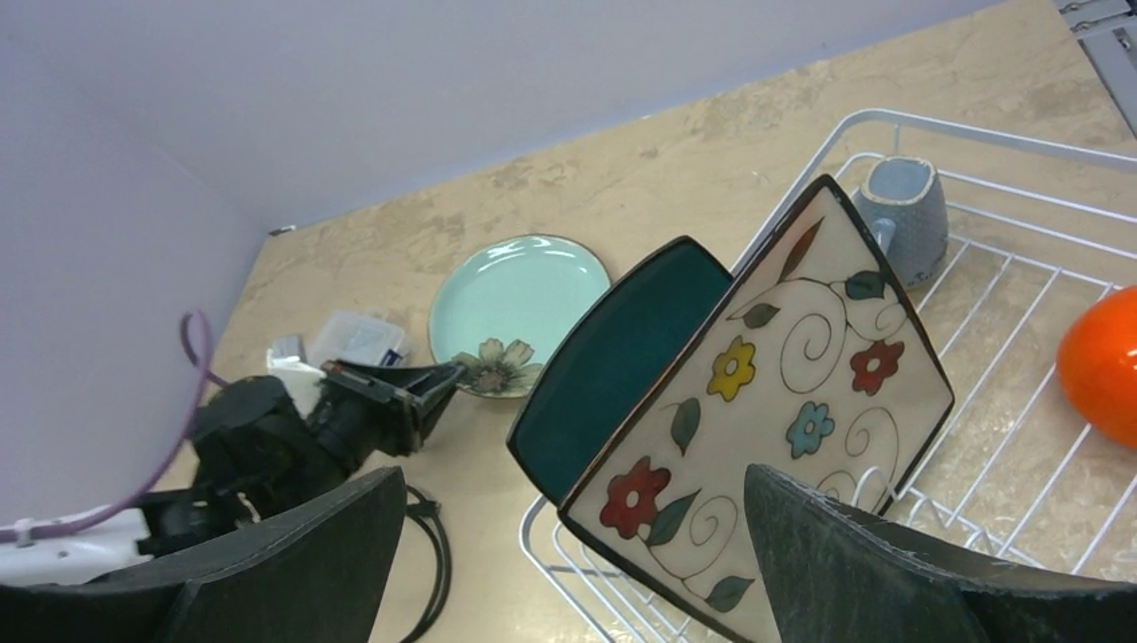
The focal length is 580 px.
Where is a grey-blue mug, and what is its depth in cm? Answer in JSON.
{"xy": [897, 200], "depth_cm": 38.2}
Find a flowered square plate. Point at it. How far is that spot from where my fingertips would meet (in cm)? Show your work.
Where the fingertips would meet: at (569, 472), depth ~ 14.6 cm
Flowered square plate: at (803, 389), depth ~ 32.2 cm
Forward = object depth - fingertip depth = 32.2 - 14.6 = 17.6 cm
Right of the fingertips ~ 12.7 cm
Down from the fingertips ~ -0.3 cm
Straight-line distance = sqrt(forward**2 + right**2 + down**2) = sqrt(17.6**2 + 12.7**2 + (-0.3)**2) = 21.7 cm
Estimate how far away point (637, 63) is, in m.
0.673
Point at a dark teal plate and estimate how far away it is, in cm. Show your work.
Location: (629, 335)
Edge pixels: (523, 469), (701, 247)
Span in the image = sqrt((701 - 523)**2 + (469 - 247)**2) = 285 px
True span ~ 17.1 cm
Depth = focal length * true span / span in the image = 580 * 17.1 / 285 = 34.8 cm
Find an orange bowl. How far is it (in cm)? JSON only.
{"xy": [1100, 342], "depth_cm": 33.3}
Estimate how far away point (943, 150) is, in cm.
51.4
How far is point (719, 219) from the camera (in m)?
0.586
